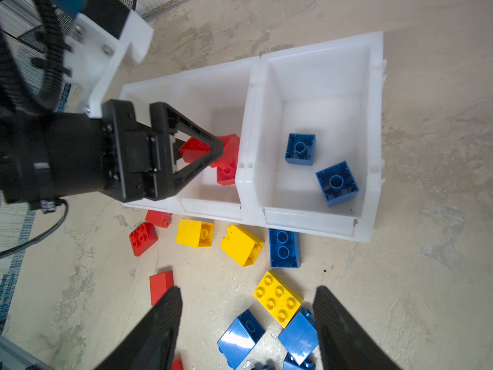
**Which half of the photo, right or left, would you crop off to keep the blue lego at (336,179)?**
Left.

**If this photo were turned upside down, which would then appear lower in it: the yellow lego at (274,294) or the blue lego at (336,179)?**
The blue lego.

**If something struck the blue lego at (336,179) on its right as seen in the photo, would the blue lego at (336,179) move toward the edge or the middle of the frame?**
The middle.

